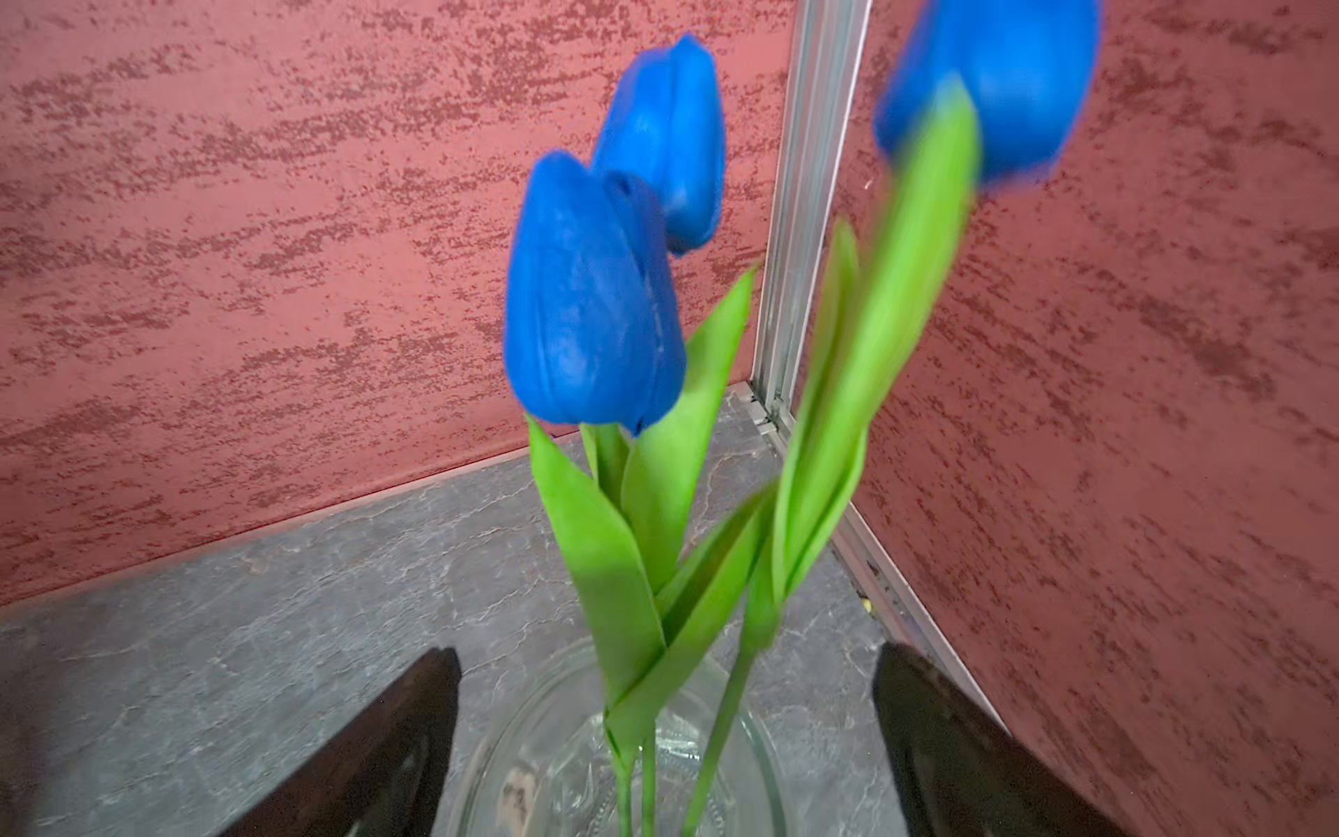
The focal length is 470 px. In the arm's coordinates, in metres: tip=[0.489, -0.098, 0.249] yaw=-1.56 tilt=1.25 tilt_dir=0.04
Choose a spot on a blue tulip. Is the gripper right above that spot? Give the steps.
Blue tulip: at (662, 137)
Where the gripper would land: (691, 830)
Gap right in the picture ≈ 0.004 m
Gap up in the picture ≈ 0.076 m
Picture right, in the arm's axes = (cos(yaw), sin(yaw)) = (cos(-1.56), sin(-1.56)) = (0.011, -1.000)
Picture up, in the arm's axes = (-sin(yaw), cos(yaw)) = (1.000, 0.011)
Move = gap right × picture right + gap up × picture up = 0.004 × (0.011, -1.000) + 0.076 × (1.000, 0.011) = (0.076, -0.003) m
New position = tip + move = (0.489, -0.098) + (0.076, -0.003) = (0.565, -0.101) m
Distance to move = √(0.076² + (-0.003)²) = 0.076 m
Lined up (within 0.02 m)? 0.076 ≥ 0.02, so no
